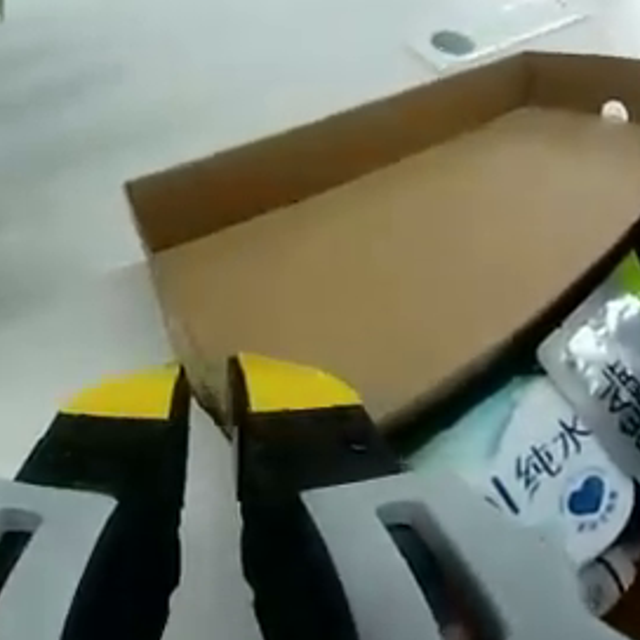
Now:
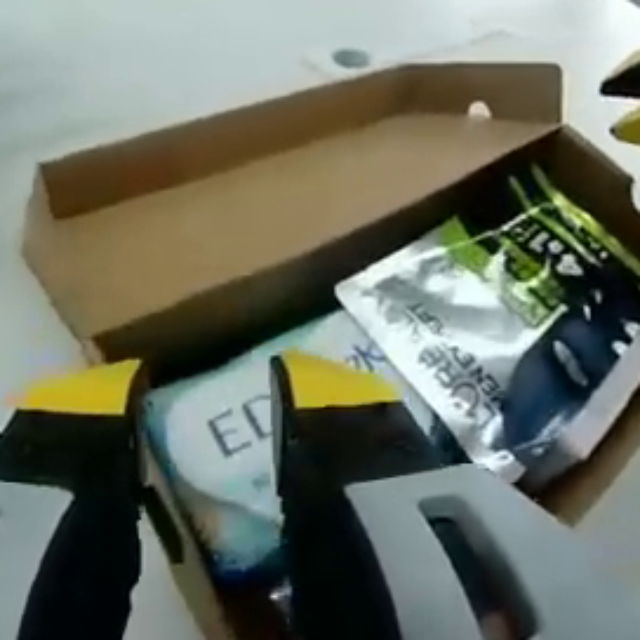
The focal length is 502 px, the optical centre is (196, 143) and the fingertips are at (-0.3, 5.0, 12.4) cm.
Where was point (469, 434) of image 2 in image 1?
out of view
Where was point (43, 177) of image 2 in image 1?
[130, 198]
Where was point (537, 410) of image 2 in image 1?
out of view
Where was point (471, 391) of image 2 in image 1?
out of view
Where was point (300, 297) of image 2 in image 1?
[497, 362]
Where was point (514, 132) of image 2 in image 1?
out of view
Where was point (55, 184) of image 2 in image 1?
[147, 207]
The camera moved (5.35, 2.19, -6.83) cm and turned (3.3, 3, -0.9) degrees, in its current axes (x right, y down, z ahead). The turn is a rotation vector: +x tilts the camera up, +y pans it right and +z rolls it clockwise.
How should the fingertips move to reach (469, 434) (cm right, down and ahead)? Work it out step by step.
Same point in image 1: out of view, so can't triangulate
Depth ≈ 14.5 cm
Right of the camera ≈ 10.3 cm
Down from the camera ≈ 11.0 cm
From the fingertips = (right, down, depth) − fingertips = (10.3, 11.0, 14.5) − (-0.3, 5.0, 12.4) = (10.6, 6.0, 2.1) cm
Between the fingers? no
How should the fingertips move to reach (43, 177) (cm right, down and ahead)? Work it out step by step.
Same point in image 1: (130, 198)
Lens distortion: too large to triangulate
Depth ≈ 30.7 cm
Right of the camera ≈ -9.7 cm
Down from the camera ≈ 2.2 cm
From the fingertips = (right, down, depth) − fingertips = (-9.7, 2.2, 30.7) − (-0.3, 5.0, 12.4) = (-9.4, -2.8, 18.3) cm
Between the fingers? no
